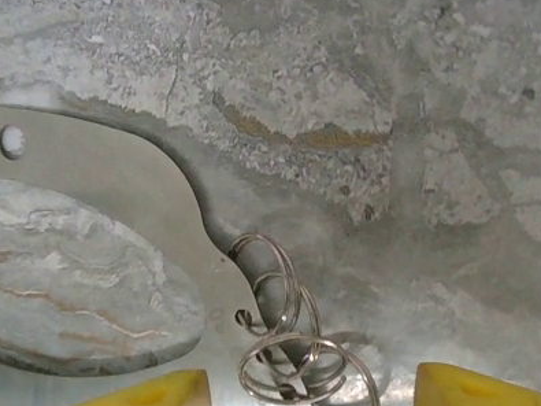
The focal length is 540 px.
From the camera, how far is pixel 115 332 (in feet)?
0.467

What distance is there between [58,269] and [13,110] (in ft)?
0.140

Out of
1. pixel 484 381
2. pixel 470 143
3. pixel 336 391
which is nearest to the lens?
pixel 484 381

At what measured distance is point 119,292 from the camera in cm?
13.9

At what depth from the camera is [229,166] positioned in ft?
0.399

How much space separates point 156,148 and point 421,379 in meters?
0.077

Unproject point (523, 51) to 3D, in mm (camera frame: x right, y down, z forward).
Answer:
(47, -28, 96)

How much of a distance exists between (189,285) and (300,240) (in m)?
0.031

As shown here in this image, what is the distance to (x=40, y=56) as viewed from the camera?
134 mm

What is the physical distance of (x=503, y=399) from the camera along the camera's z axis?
7.4cm

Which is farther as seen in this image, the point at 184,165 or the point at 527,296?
the point at 184,165

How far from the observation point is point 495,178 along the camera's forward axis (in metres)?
0.102

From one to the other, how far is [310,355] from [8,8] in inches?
4.39

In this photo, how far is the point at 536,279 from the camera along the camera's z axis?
10.3cm

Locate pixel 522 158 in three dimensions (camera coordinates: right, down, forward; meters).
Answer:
(0.049, -0.009, 0.100)

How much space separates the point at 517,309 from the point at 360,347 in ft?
0.113

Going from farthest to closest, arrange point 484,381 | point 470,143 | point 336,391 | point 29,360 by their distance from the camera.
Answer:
1. point 29,360
2. point 336,391
3. point 470,143
4. point 484,381

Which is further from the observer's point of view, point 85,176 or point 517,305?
point 85,176

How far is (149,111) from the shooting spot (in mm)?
126

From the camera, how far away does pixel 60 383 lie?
0.500ft

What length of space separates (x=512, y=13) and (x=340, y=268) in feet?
0.203

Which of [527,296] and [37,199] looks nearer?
[527,296]

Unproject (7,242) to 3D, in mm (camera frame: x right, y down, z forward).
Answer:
(-71, 10, 149)
